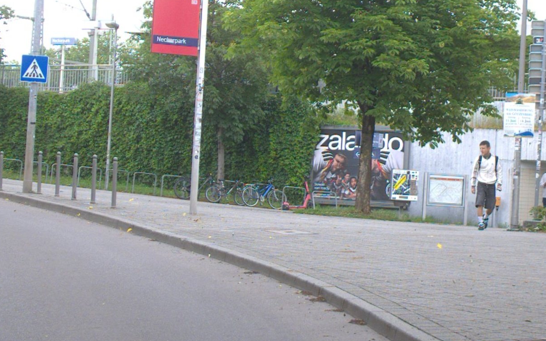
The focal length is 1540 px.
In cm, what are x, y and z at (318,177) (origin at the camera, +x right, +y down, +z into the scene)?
(167, 25, 5608)

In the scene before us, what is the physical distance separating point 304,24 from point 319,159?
20.5 meters

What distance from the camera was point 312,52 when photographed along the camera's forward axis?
36.0 m

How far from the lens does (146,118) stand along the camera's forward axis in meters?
59.8

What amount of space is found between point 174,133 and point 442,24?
77.4 ft

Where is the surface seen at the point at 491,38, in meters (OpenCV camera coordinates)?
(5.30, -3.17, 37.34)

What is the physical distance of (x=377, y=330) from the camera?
1238 centimetres

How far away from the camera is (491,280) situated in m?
15.6

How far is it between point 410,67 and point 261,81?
65.8 ft

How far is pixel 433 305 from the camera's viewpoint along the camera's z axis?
13.3 meters

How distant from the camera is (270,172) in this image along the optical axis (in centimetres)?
5669

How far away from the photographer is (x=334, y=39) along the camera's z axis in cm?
3643

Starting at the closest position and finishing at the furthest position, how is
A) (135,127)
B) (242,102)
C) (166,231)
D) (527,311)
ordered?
1. (527,311)
2. (166,231)
3. (242,102)
4. (135,127)

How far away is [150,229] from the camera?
2284cm

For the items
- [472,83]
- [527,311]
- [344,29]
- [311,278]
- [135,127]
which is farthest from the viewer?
[135,127]

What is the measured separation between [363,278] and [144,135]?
147ft

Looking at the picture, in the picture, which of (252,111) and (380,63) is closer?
(380,63)

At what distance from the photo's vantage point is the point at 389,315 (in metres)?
12.5

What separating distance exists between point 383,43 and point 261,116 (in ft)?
65.1

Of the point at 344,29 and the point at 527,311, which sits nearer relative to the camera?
the point at 527,311

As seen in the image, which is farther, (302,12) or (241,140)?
(241,140)

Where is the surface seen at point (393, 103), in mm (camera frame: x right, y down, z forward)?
(2899, -1606, 37116)

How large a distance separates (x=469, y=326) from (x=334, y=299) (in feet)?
8.65
